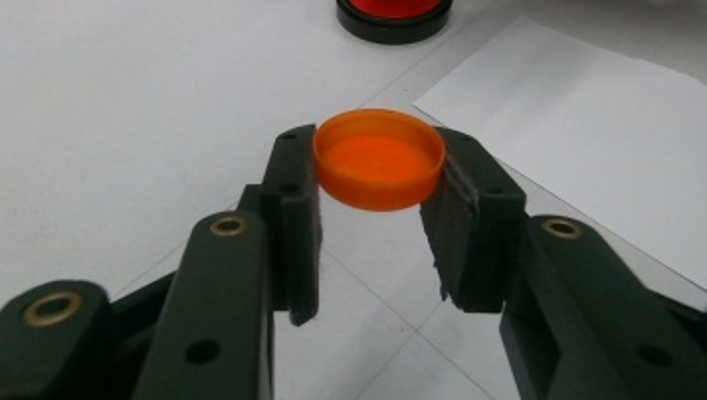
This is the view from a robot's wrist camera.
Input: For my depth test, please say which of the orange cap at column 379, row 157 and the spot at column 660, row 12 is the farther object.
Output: the spot at column 660, row 12
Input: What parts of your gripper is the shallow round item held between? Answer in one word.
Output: Fingers
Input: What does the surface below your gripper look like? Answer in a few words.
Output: Pale, with thin crossing lines
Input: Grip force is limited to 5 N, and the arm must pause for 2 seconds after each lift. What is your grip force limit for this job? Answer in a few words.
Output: 5 N
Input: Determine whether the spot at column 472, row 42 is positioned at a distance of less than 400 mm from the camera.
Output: yes
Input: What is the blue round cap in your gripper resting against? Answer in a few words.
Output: The cap is orange, not blue.
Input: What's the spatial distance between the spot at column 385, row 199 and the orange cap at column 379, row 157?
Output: 14 mm
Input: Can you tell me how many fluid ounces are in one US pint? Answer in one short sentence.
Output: One US pint is 16 US fluid ounces.
